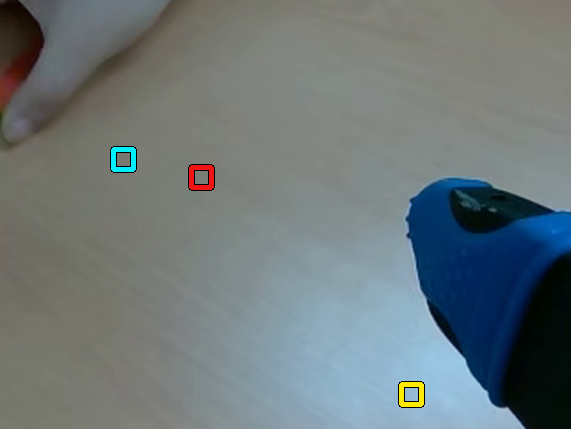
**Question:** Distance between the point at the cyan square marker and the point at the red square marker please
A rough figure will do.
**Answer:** About 40 mm

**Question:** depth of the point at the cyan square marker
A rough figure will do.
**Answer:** About 341 mm

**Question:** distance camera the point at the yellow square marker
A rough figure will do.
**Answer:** About 315 mm

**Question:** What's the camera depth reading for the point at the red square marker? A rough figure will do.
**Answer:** About 345 mm

